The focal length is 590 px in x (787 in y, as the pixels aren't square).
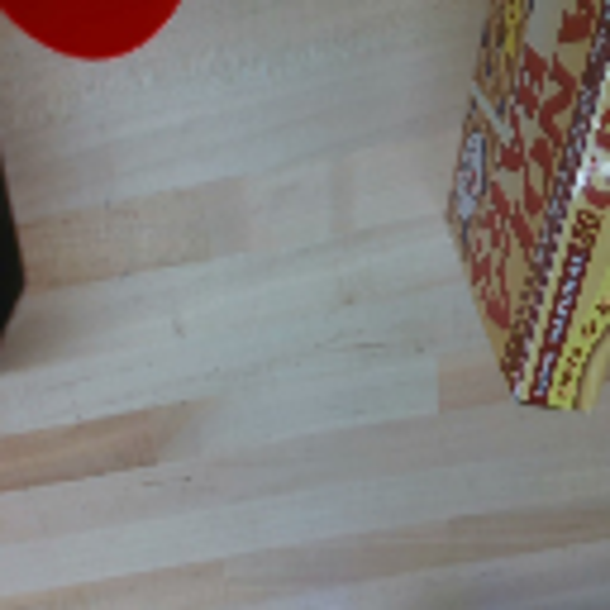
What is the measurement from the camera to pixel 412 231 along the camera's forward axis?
0.354 meters

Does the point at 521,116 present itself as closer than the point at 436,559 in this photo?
Yes

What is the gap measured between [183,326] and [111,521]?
0.441 feet

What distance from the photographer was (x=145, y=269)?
1.183ft

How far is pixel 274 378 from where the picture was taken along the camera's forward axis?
38.9cm

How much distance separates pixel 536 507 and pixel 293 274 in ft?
0.738

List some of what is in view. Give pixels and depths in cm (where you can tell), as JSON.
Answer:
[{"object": "red bowl", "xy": [83, 21]}, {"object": "snack bar", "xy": [540, 202], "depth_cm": 24.4}, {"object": "planks", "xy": [240, 359], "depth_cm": 38.4}]

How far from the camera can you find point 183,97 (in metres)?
0.325

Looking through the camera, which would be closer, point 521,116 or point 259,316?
point 521,116

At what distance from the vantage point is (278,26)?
12.32 inches

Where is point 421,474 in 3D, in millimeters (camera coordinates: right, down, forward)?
(82, 91, 418)

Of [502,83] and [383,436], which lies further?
[383,436]

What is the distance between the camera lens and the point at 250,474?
1.364 feet

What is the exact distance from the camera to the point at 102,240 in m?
0.354

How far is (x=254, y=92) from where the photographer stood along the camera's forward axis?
325mm

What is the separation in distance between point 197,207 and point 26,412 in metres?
0.163

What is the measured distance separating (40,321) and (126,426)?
7.5 centimetres

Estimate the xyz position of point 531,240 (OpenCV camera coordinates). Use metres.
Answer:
(0.094, -0.020, 0.248)
